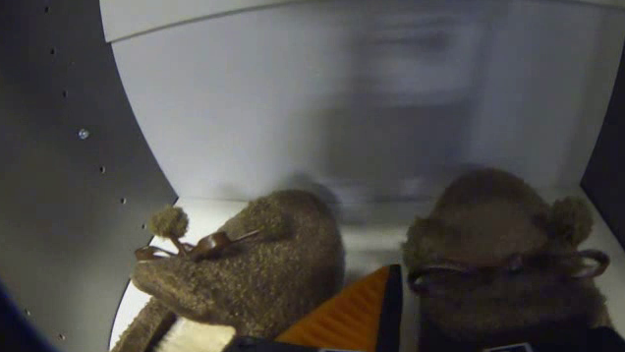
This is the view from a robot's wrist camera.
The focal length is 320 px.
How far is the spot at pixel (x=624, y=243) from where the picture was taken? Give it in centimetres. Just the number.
13.4
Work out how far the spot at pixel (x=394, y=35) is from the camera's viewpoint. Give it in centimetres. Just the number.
14.1
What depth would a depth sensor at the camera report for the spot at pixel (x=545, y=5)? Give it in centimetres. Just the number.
10.6
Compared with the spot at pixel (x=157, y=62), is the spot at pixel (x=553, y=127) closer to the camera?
Yes.
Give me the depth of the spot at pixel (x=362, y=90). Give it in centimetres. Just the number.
16.9
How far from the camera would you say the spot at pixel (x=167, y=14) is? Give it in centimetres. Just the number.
15.7
